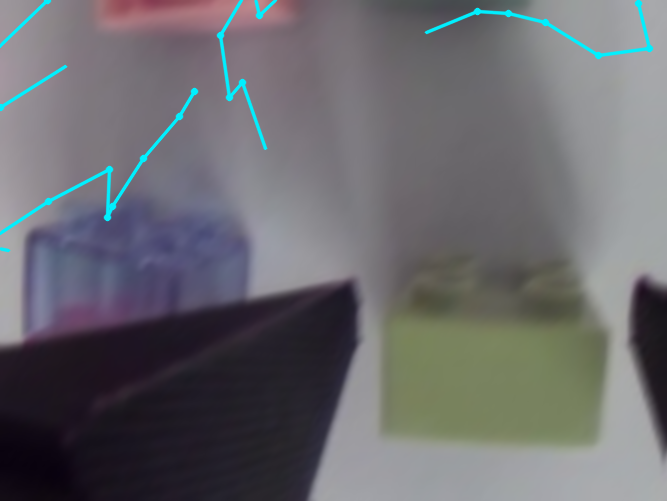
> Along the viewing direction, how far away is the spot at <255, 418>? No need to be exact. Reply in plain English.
The range from the camera to the spot at <255, 418> is 9 centimetres.
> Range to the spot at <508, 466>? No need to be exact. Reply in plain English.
From where the picture was taken, the spot at <508, 466> is about 13 centimetres away.
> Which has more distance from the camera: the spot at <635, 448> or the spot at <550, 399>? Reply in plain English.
Of the spot at <550, 399> and the spot at <635, 448>, the one farther from the camera is the spot at <635, 448>.
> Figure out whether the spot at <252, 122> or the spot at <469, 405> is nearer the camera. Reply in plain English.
Comparing how far the spot at <469, 405> and the spot at <252, 122> are from the camera, the nearer is the spot at <469, 405>.
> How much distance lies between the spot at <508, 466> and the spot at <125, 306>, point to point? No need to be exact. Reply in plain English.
The distance of the spot at <508, 466> from the spot at <125, 306> is about 8 centimetres.
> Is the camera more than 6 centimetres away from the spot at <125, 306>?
yes
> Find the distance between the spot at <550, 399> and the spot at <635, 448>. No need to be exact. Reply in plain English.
The distance of the spot at <550, 399> from the spot at <635, 448> is about 4 centimetres.
